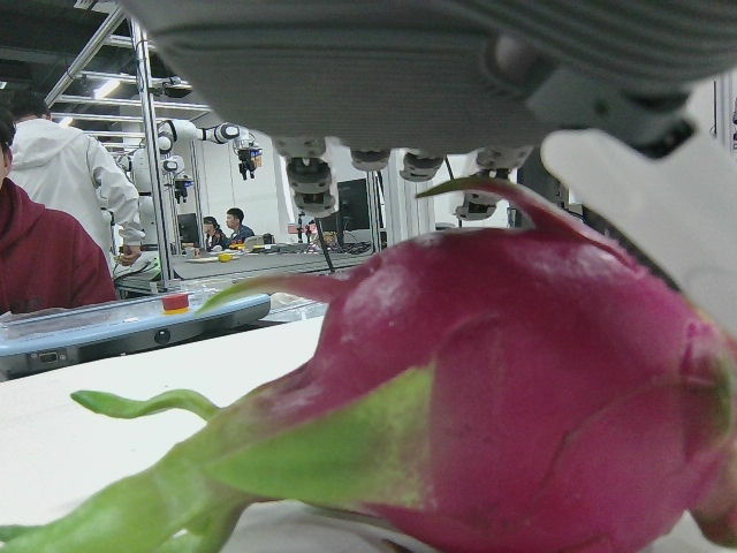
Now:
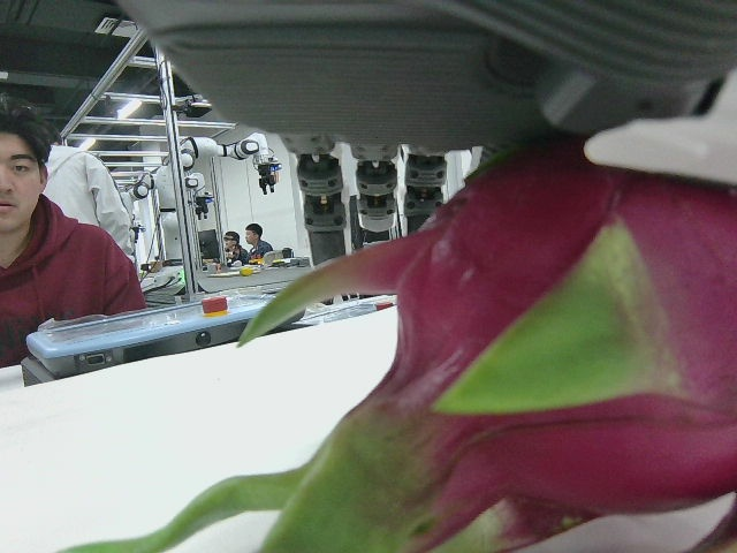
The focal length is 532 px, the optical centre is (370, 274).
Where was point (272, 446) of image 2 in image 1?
hidden
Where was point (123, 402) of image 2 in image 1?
[65, 410]
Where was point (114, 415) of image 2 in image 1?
[52, 425]
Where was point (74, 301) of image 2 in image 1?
[40, 289]
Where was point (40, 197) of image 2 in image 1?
[5, 181]
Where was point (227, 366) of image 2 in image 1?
[179, 371]
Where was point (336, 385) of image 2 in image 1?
hidden
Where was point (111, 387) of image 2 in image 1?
[56, 392]
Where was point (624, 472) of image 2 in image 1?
out of view
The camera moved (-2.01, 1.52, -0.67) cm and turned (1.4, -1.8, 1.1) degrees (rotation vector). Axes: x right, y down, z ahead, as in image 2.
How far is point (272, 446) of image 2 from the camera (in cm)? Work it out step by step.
In image 1: hidden, so can't triangulate
Estimated depth ≈ 25.0 cm
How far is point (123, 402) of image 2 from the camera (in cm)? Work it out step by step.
In image 1: (65, 410)
Lens distortion: small
Without the rotation = (65, 410) rotated by (-1.4, 1.8, -1.1) degrees = (88, 427)
Parallax in x = 88 − 123 = -35 px
Pixels from centre = 88 − 370 = -282 px
Depth = (focal length × move right − pixels from centre × move ahead) / parallax = (532 × (-2.01) − (-282) × (-0.67)) / (-35) = (-1069.32 − 188.94) / (-35) = -1258.26 / (-35) = 36.0 cm
